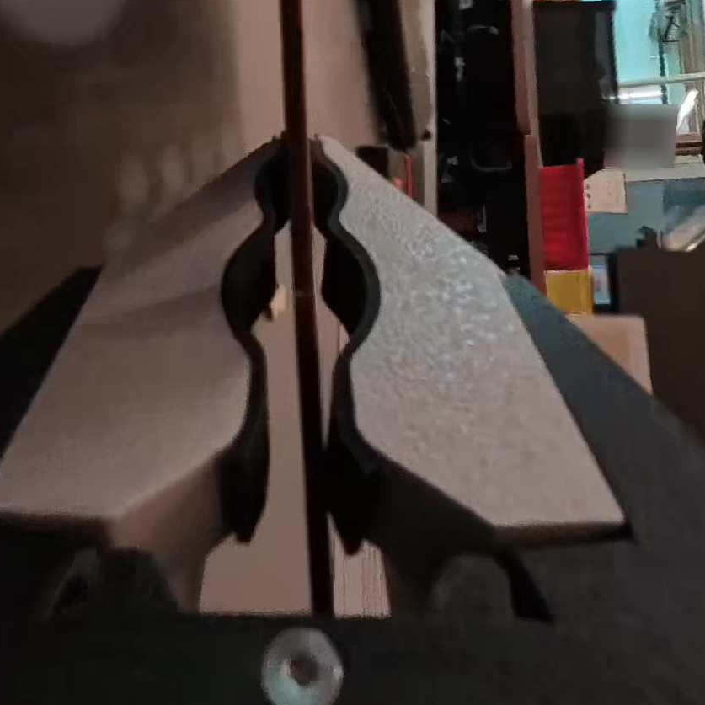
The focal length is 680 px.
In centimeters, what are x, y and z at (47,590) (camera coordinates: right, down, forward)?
(-2.7, 1.9, 6.3)

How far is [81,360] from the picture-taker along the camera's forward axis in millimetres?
81

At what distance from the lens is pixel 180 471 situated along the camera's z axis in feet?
0.233

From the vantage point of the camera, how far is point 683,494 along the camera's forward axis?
74 millimetres

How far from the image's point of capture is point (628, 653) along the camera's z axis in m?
0.063

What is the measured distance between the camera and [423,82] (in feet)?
1.517

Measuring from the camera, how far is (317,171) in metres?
0.119

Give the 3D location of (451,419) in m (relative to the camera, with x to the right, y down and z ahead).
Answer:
(0.010, 0.006, 0.078)

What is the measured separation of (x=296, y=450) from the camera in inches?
12.61

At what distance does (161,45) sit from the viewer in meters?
0.193

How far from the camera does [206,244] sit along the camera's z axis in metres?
0.097
